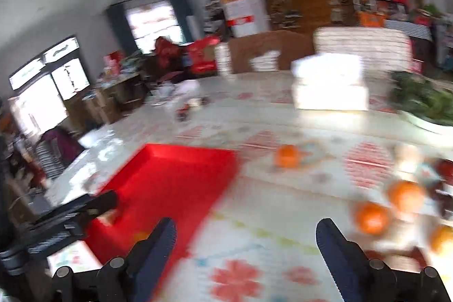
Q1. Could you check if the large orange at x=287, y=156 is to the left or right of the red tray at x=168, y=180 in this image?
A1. right

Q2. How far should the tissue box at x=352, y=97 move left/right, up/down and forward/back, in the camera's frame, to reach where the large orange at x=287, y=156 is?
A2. left by 5.8 inches; down by 4.5 inches; back by 2.8 inches

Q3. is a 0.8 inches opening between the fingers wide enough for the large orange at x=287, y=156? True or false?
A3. false

